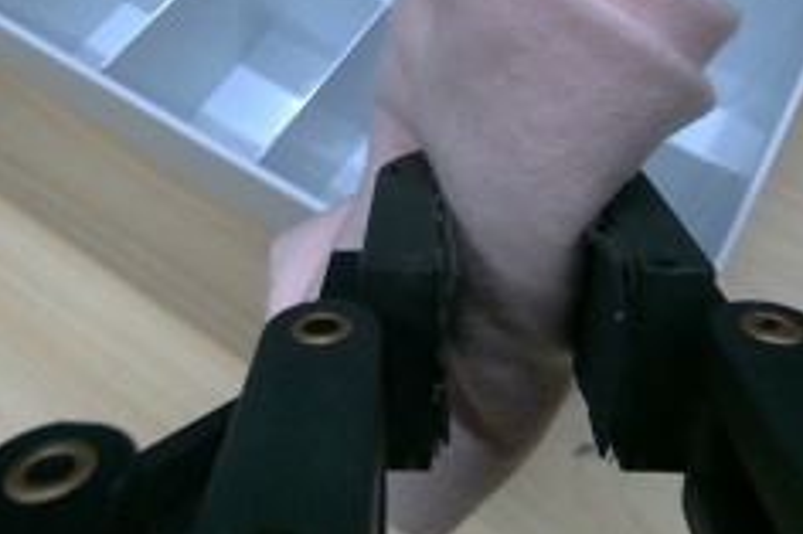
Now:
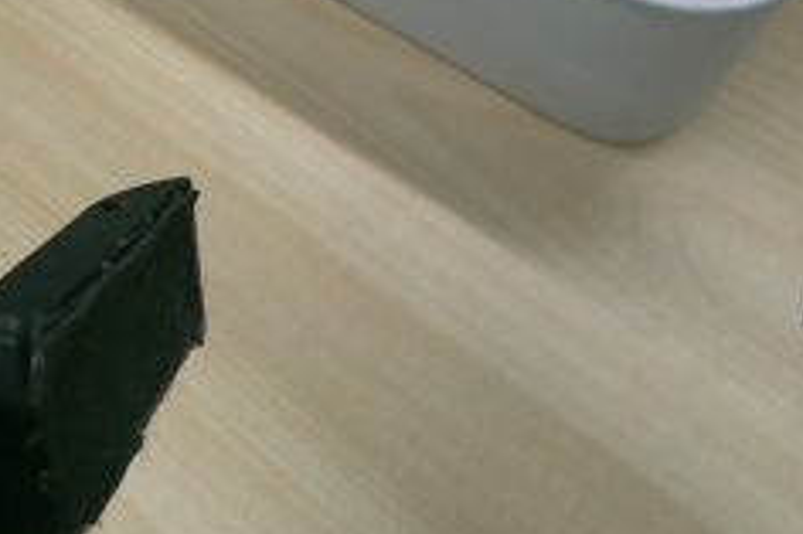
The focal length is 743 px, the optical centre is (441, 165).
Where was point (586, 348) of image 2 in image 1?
out of view
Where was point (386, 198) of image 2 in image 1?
hidden
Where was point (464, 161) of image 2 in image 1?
hidden
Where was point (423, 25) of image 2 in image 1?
hidden
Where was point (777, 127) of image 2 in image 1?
hidden
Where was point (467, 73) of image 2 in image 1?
hidden
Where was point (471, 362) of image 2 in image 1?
out of view
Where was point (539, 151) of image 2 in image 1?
hidden
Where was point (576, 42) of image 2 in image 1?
hidden
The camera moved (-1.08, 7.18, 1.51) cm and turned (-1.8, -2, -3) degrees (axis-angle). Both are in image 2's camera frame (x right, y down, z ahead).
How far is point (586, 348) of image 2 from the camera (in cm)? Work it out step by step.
Match in image 1: out of view, so can't triangulate
Depth: about 20.2 cm
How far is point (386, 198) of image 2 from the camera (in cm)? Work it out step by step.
Match in image 1: hidden, so can't triangulate
Depth: about 22.0 cm
